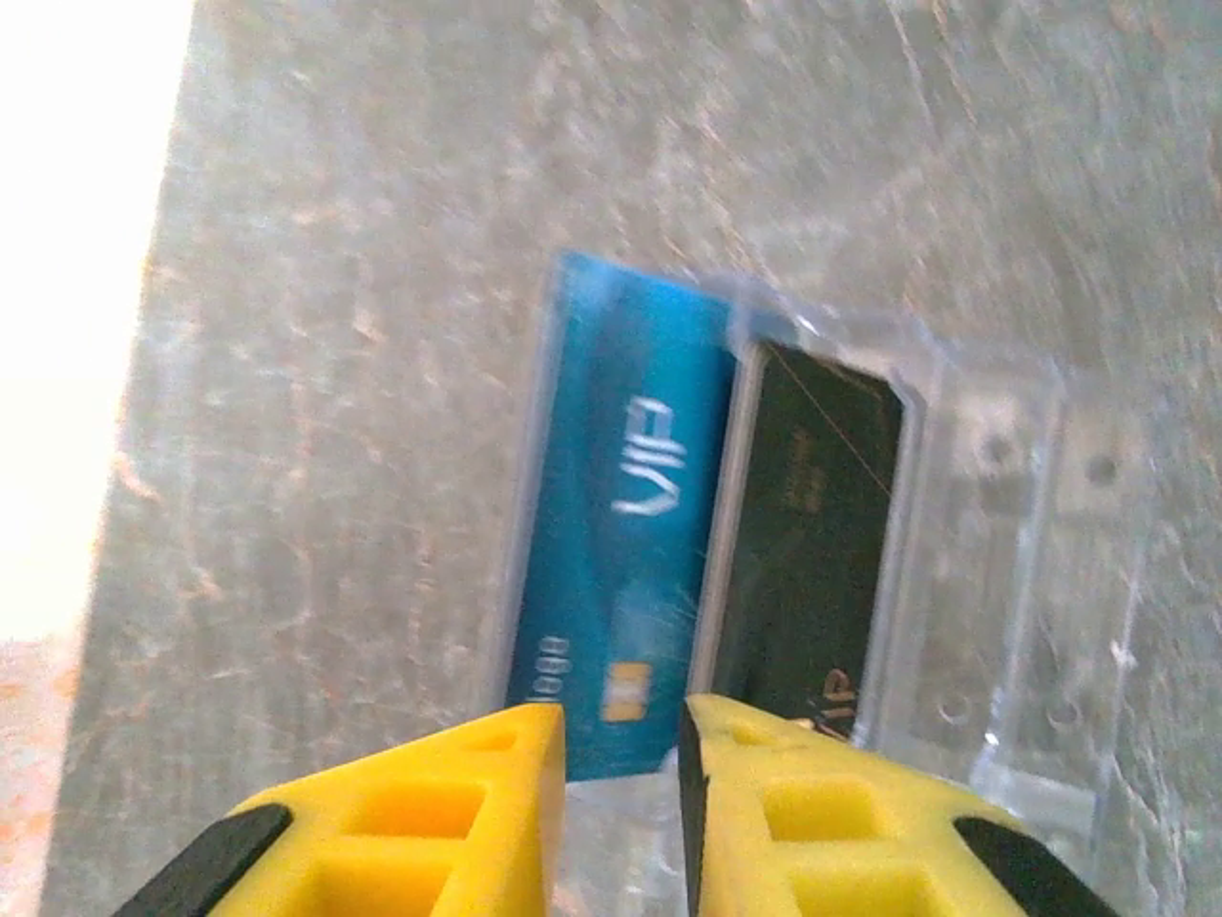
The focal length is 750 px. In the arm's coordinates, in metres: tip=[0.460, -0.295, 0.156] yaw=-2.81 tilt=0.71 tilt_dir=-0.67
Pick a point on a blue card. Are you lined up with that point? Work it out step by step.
Blue card: pixel (623, 516)
Where the gripper would land if lowered straight down: (717, 685)
Gap right in the image ~ -0.014 m
Gap up in the image ~ 0.030 m
Image right, in the arm's axes = (cos(yaw), sin(yaw)) = (cos(-2.81), sin(-2.81)) = (-0.946, -0.326)
Image up, in the arm's axes = (-sin(yaw), cos(yaw)) = (0.326, -0.946)
Move = gap right * image right + gap up * image up = -0.014 * (-0.946, -0.326) + 0.030 * (0.326, -0.946) = (0.023, -0.024) m
Target = tip + move = (0.460, -0.295) + (0.023, -0.024) = (0.483, -0.319) m
Distance to move = sqrt(0.023**2 + (-0.024)**2) = 0.033 m
Lined up (within 0.02 m)? 0.033 >= 0.02, so no
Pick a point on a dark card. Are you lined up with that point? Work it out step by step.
Dark card: pixel (812, 526)
Where the gripper would land if lowered straight down: (717, 685)
Gap right in the image ~ 0.015 m
Gap up in the image ~ 0.029 m
Image right, in the arm's axes = (cos(yaw), sin(yaw)) = (cos(-2.81), sin(-2.81)) = (-0.946, -0.326)
Image up, in the arm's axes = (-sin(yaw), cos(yaw)) = (0.326, -0.946)
Move = gap right * image right + gap up * image up = 0.015 * (-0.946, -0.326) + 0.029 * (0.326, -0.946) = (-0.005, -0.032) m
Target = tip + move = (0.460, -0.295) + (-0.005, -0.032) = (0.455, -0.327) m
Distance to move = sqrt((-0.005)**2 + (-0.032)**2) = 0.032 m
Lined up (within 0.02 m)? 0.032 >= 0.02, so no
